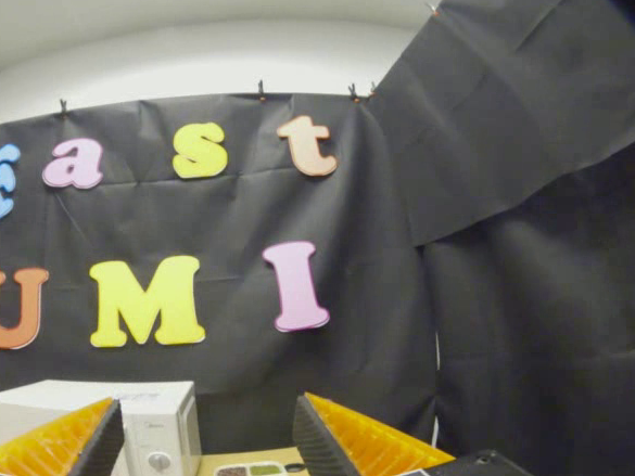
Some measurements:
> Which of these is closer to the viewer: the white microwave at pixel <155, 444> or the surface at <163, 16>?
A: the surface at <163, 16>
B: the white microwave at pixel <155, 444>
B
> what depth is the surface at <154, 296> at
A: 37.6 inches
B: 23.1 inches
A
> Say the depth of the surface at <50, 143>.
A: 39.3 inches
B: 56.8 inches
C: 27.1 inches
A
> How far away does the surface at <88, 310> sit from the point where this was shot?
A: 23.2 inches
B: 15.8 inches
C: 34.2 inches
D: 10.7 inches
C
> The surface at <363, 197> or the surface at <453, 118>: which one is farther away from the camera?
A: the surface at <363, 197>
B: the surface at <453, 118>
A
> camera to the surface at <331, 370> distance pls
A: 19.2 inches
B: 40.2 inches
B
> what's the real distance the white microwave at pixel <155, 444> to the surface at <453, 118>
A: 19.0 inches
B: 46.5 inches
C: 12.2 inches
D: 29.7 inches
B
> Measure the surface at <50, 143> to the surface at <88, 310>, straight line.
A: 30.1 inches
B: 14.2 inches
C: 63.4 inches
A
